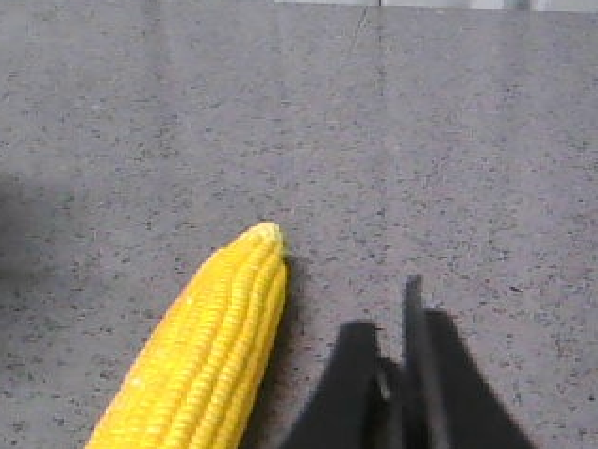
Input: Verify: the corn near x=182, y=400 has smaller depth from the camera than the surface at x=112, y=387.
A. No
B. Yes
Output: B
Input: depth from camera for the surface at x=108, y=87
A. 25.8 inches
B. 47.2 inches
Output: A
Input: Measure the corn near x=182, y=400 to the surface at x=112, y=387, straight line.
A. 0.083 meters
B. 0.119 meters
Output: A
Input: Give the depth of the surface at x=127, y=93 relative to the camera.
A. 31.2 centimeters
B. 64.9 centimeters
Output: B
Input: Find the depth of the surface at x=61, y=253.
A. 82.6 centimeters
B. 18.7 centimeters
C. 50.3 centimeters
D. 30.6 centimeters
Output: C
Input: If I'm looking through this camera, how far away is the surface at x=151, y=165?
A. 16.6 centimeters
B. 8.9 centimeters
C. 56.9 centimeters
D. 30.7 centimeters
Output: C
